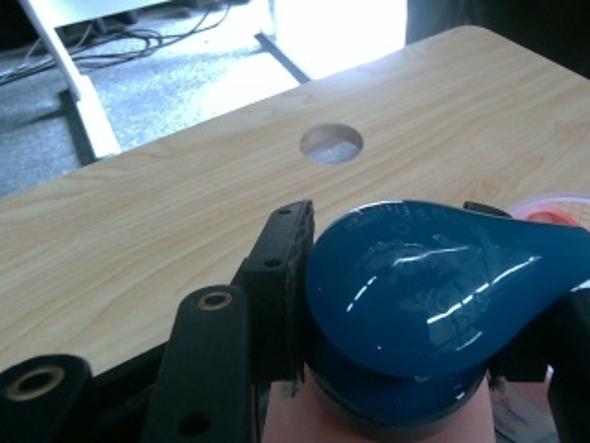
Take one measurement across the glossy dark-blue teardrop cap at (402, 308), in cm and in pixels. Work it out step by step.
Actual span ≈ 4.8 cm
Opposite edges: (323, 384), (499, 216)
Span in the image = √((499 − 323)² + (384 − 216)²) = 243 px
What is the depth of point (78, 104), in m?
1.341
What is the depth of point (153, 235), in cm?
25.7
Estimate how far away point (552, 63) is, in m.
0.395
